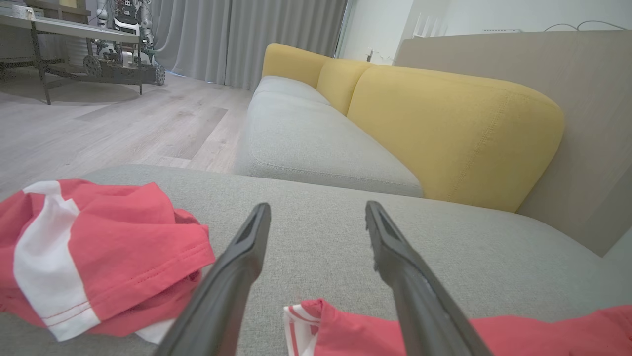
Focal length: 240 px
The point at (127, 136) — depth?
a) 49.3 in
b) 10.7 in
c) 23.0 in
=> a) 49.3 in
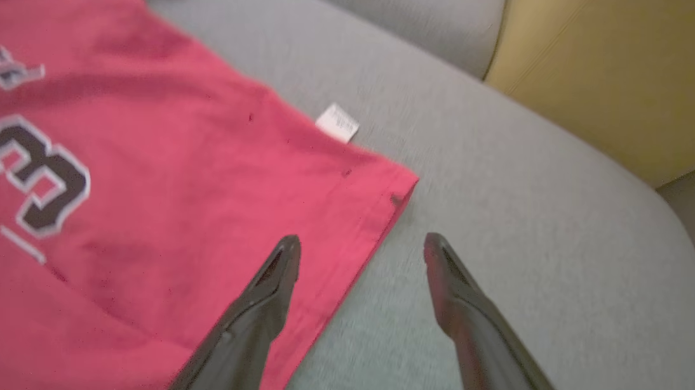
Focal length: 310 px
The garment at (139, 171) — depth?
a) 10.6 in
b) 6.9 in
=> b) 6.9 in
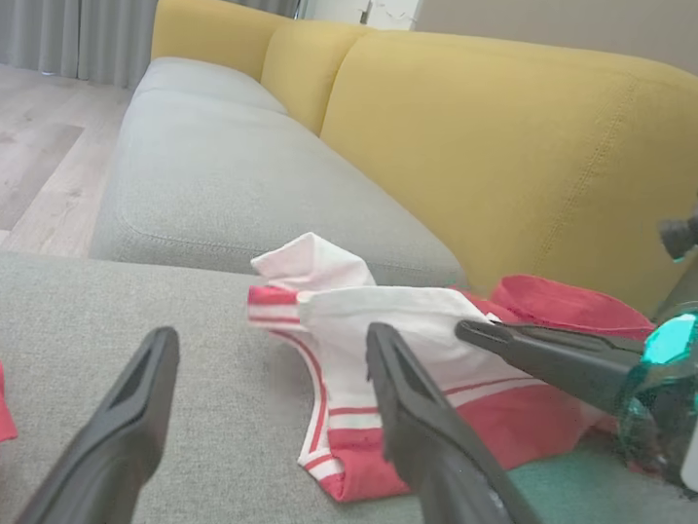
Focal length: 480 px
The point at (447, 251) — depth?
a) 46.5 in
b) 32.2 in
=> b) 32.2 in
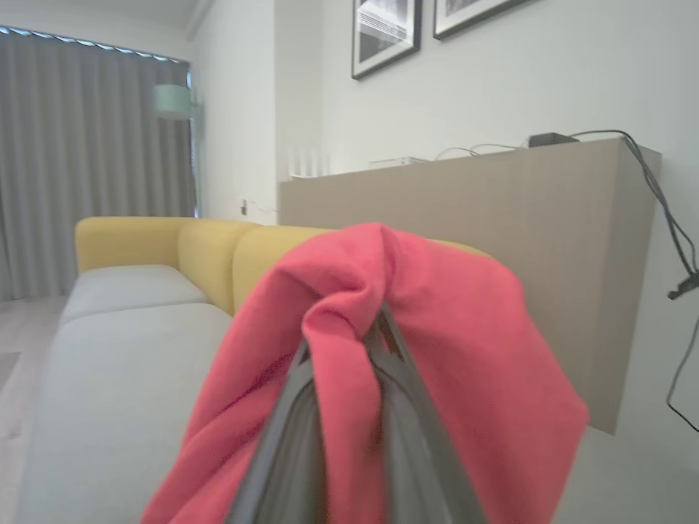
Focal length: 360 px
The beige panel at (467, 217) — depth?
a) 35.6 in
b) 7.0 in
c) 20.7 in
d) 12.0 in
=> a) 35.6 in
